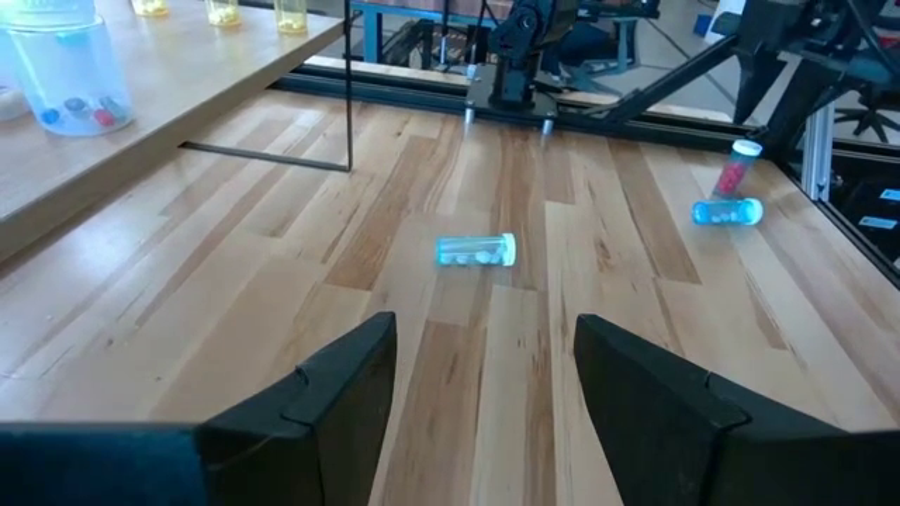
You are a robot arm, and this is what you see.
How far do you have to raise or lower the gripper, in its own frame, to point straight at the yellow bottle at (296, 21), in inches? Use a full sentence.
The tool-frame vertical offset from the gripper line to the yellow bottle at (296, 21) comes out to 4.2 in up.
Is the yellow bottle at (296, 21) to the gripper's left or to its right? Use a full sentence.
Aligning the TCP with the yellow bottle at (296, 21) requires a shift to the left.
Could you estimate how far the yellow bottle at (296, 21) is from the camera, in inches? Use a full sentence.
Measured from the camera, the yellow bottle at (296, 21) is 13.6 in away.
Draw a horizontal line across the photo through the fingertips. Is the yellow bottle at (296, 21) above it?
Yes.
